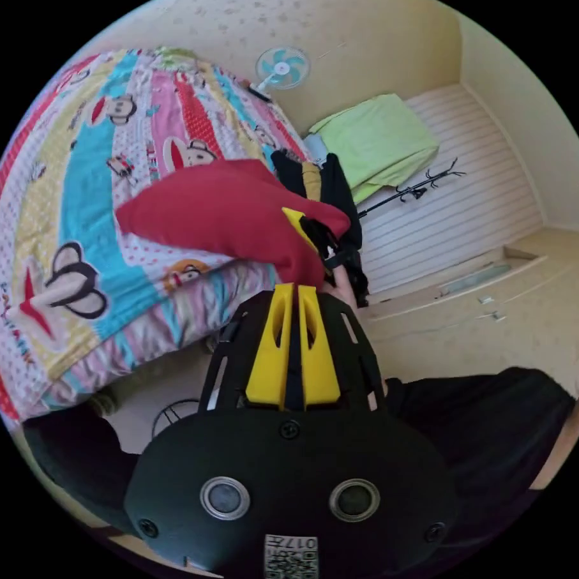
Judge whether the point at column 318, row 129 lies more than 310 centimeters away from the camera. No
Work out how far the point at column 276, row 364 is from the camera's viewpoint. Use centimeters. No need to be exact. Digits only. 7
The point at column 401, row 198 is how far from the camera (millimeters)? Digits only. 1713
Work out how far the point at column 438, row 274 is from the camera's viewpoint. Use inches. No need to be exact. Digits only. 73
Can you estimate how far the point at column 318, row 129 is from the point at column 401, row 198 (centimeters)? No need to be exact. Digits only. 130
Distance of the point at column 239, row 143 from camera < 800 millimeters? Yes
